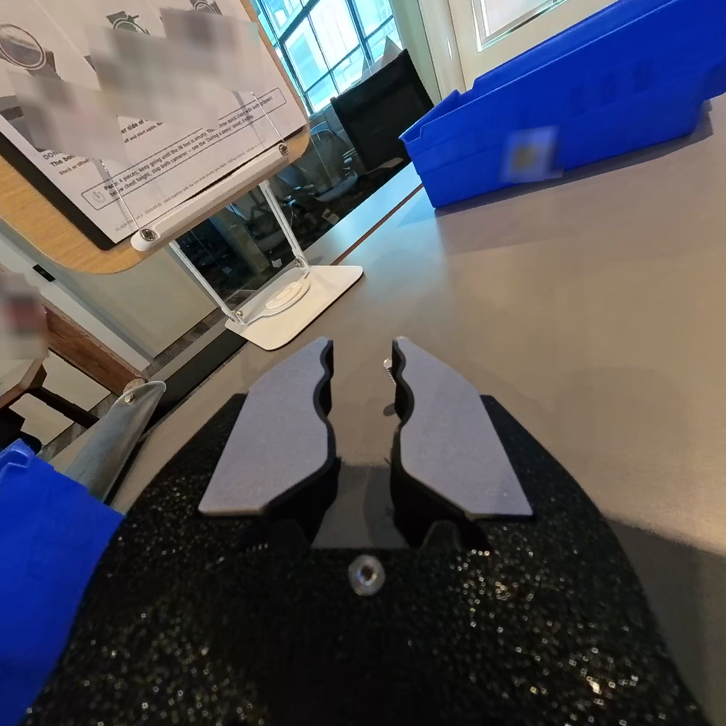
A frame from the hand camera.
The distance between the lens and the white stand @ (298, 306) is 41.1cm.
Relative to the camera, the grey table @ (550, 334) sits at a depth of 19.5cm.
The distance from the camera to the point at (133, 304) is 313.3cm.
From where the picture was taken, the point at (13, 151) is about 25.7cm away.
